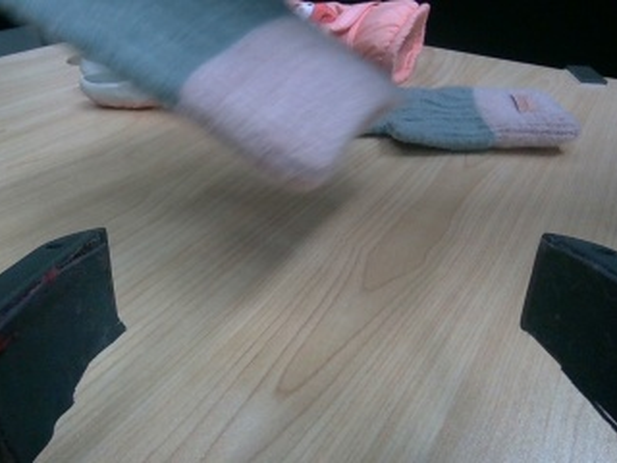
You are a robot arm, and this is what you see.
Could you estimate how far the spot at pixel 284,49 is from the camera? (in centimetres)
Roughly 15.0 cm from the viewpoint.
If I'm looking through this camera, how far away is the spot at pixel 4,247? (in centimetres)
It's about 18.8 cm away.
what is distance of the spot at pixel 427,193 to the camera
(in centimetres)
I'd estimate 23.8 cm.
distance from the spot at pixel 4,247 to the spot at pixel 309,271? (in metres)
Looks like 0.145 m.
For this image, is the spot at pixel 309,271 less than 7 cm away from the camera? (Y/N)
N
